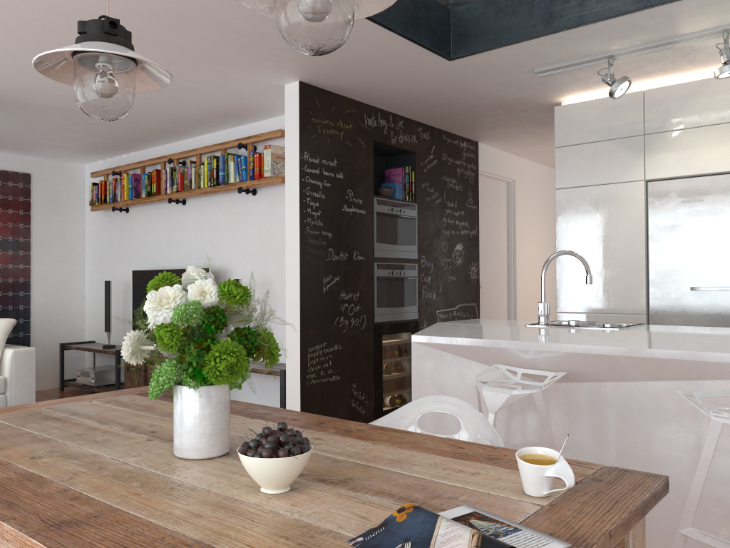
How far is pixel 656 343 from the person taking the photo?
259 cm

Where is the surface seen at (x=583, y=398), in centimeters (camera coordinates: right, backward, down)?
(95, -273, 54)

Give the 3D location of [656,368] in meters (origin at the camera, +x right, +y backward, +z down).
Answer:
(1.15, -2.49, 0.37)

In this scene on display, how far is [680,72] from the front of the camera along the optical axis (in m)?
4.15

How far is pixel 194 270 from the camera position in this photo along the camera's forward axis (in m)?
1.49

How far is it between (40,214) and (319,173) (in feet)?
13.1

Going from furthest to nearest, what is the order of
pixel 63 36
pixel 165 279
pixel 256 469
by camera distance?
1. pixel 63 36
2. pixel 165 279
3. pixel 256 469

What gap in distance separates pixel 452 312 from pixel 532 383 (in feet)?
9.99

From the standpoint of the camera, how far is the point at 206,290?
1443mm

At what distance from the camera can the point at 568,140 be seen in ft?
15.3

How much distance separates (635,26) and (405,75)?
4.69 feet

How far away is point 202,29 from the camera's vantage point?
341 centimetres

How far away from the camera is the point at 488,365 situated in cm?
299

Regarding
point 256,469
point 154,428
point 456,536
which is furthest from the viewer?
point 154,428

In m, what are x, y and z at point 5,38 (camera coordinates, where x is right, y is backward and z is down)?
(-2.00, -3.51, -1.31)

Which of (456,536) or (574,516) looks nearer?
(456,536)

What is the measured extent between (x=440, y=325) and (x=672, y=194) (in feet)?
6.39

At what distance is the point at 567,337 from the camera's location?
2877mm

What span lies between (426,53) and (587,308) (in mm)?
2133

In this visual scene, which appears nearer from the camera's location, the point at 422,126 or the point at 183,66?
the point at 183,66

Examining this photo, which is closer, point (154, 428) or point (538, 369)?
point (154, 428)

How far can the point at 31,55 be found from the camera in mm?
3779

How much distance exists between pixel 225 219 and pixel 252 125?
0.85m
